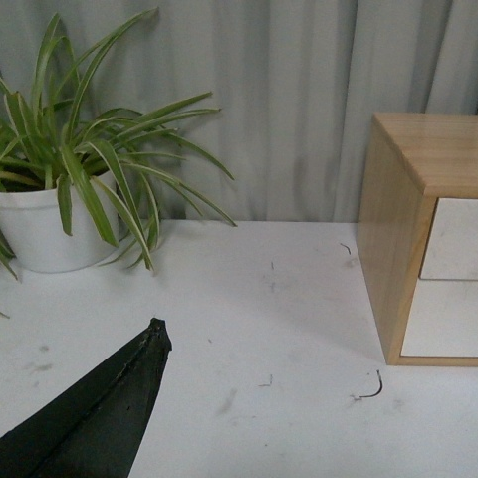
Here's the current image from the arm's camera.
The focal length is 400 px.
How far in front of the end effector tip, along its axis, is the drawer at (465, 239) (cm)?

21.7 centimetres or so.

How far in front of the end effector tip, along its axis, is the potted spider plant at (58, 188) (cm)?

32.7 centimetres or so.

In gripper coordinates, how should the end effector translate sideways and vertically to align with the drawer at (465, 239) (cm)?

The in-plane displacement from the gripper axis to the drawer at (465, 239) amounts to 14.5 centimetres right and 9.6 centimetres down.

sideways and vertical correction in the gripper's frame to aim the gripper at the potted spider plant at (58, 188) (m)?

To line the gripper up with the potted spider plant at (58, 188) in its own frame, it should move 0.257 metres left and 0.093 metres down.

